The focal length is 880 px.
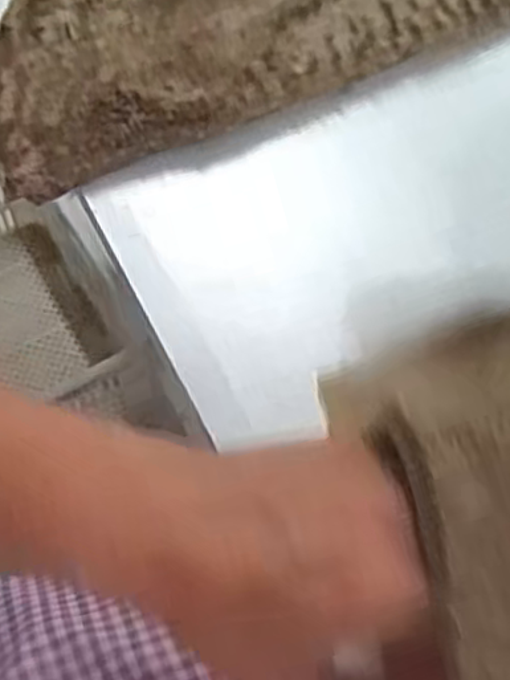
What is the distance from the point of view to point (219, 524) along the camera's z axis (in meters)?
0.269

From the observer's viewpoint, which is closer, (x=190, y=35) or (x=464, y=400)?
(x=464, y=400)

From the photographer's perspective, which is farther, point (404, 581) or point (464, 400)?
point (464, 400)

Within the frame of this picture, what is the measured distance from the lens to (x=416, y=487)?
0.260 m

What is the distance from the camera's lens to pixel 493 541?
9.84 inches

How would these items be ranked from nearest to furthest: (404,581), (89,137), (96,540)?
1. (404,581)
2. (96,540)
3. (89,137)

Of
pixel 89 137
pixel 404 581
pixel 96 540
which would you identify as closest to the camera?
pixel 404 581

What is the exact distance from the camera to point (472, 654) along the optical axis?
0.770 feet

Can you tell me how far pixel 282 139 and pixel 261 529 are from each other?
276 mm

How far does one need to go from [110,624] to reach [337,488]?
197 mm

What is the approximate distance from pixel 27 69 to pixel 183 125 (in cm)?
9.3

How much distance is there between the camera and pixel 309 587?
10.14 inches

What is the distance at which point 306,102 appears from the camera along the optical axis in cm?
48.7

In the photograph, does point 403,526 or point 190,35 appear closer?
point 403,526

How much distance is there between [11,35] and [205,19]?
108 millimetres

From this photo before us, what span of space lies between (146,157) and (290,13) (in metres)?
0.122

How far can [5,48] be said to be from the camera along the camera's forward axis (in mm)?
489

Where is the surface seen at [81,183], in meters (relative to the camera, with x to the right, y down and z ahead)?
(-0.091, -0.081, 0.462)

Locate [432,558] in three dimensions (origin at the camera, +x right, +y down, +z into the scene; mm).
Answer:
(50, 62, 246)

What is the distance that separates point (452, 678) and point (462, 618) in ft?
0.053

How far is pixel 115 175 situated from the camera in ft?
1.534

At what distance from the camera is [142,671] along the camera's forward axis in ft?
1.293

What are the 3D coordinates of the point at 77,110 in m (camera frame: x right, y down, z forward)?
(-0.094, -0.121, 0.472)
